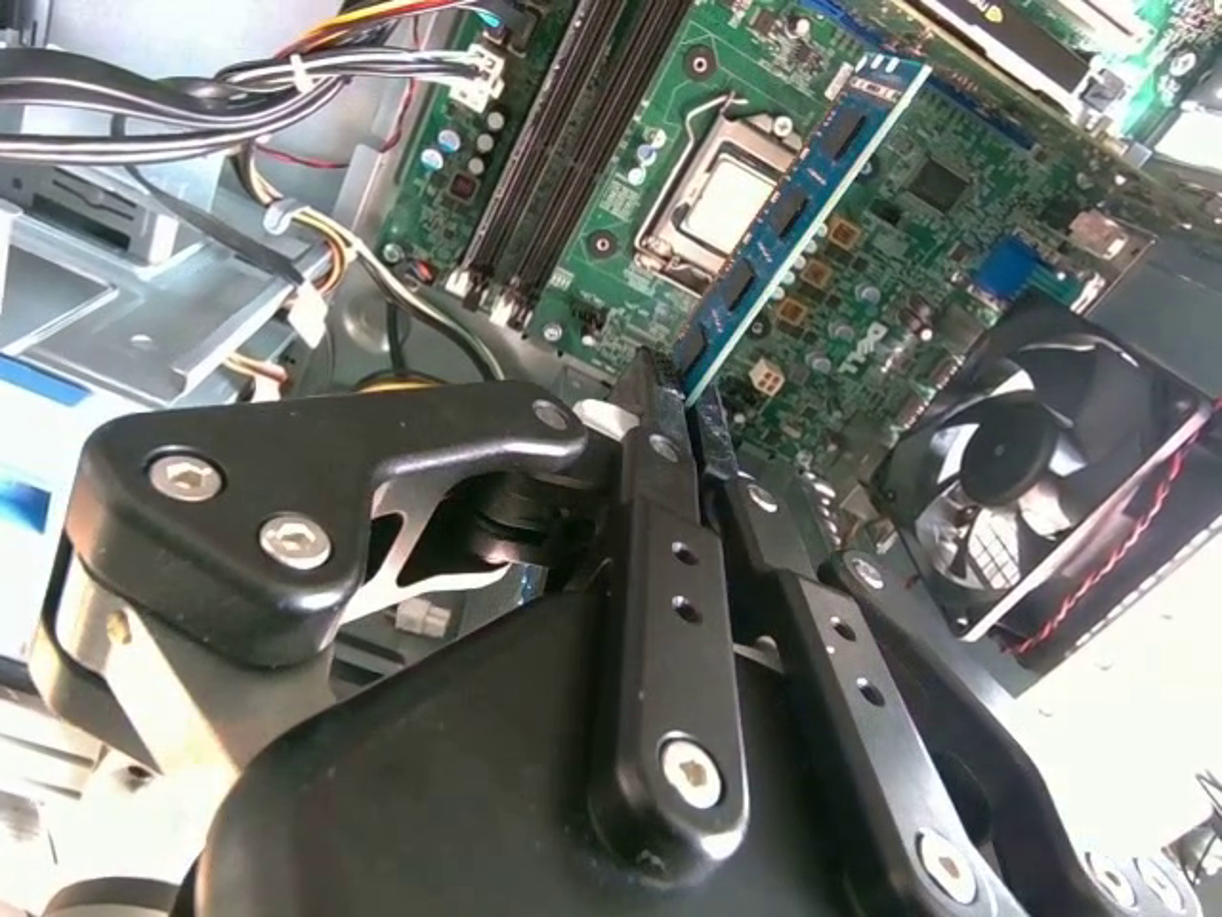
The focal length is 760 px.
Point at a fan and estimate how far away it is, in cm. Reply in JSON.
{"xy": [1030, 478], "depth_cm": 22.9}
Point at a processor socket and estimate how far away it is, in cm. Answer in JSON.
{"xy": [728, 199], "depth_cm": 29.1}
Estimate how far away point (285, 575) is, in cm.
7.0
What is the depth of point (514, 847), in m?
0.061
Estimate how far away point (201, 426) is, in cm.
8.1
